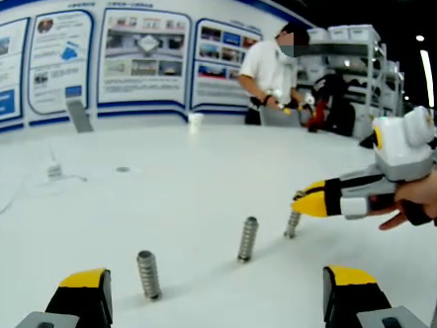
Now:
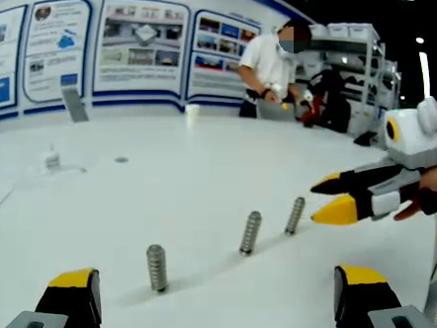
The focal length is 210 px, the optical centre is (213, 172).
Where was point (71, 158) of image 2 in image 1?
[73, 168]
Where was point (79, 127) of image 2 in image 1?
[83, 138]
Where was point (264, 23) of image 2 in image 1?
[265, 29]
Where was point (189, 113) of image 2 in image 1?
[192, 122]
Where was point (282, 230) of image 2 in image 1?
[281, 235]
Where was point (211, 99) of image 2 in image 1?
[215, 108]
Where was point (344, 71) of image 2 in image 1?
[347, 74]
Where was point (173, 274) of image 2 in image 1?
[167, 281]
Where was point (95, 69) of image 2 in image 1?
[99, 81]
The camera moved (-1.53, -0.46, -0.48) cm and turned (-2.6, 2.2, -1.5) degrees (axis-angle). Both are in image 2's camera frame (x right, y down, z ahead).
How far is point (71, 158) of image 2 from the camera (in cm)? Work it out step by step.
Match in image 1: (73, 168)
Lens distortion: too large to triangulate
Depth: about 44.2 cm
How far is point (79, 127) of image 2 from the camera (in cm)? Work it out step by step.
Match in image 1: (83, 138)
Lens distortion: too large to triangulate
Depth: about 74.3 cm
